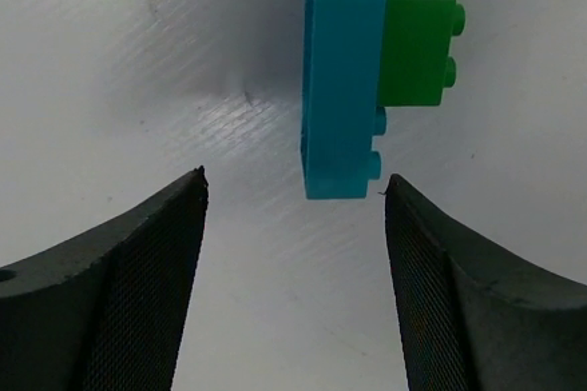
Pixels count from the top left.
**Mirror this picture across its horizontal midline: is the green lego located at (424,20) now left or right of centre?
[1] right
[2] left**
[1]

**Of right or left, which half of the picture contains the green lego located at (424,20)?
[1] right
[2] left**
[1]

